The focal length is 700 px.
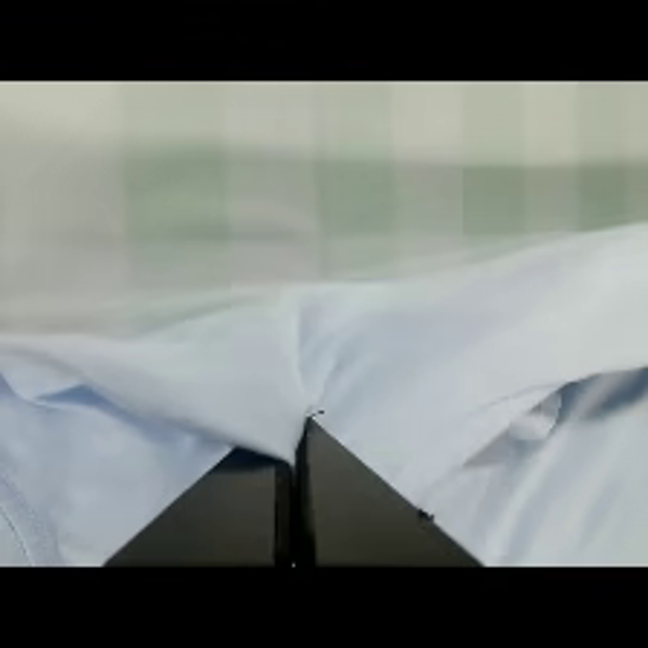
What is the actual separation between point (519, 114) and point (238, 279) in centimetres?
17.0

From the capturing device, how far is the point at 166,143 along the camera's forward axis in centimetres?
25.1

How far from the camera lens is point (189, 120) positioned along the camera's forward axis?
0.26 meters

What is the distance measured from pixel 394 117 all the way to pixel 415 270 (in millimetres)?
67

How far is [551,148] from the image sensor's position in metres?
0.34

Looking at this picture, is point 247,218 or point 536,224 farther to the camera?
point 536,224

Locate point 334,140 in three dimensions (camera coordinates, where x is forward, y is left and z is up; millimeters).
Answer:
(285, -13, 80)

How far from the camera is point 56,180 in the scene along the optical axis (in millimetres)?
232

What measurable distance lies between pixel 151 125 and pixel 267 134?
0.05 m

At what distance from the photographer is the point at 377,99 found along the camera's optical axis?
295 millimetres

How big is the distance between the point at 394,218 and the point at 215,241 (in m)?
0.08

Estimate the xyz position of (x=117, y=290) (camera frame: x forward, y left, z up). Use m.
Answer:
(0.242, 0.064, 0.016)

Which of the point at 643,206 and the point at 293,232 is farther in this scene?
the point at 643,206

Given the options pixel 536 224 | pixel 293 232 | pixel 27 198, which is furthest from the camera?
pixel 536 224

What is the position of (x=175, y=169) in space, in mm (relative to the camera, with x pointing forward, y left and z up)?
(252, 46, 60)

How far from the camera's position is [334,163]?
11.20 inches

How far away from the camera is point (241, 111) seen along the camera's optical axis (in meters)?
0.27

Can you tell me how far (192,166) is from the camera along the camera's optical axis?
0.26 metres

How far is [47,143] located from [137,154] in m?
0.03

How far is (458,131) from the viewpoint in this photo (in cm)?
31.6

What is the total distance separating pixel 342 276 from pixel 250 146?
64mm

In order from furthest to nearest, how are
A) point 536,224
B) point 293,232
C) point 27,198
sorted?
point 536,224
point 293,232
point 27,198
